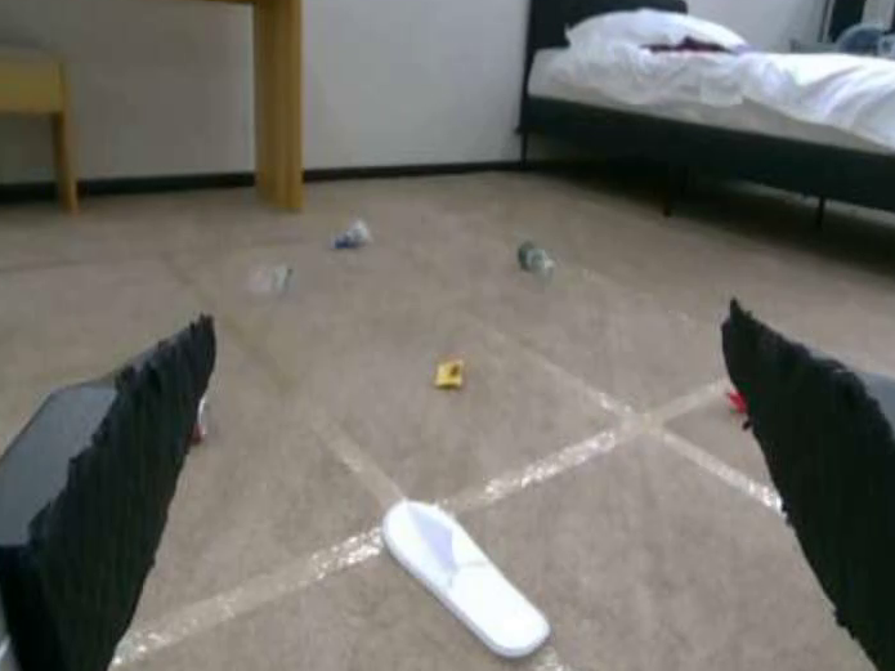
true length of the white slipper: 27 centimeters.
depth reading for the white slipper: 82 centimeters.
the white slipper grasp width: 9 centimeters.
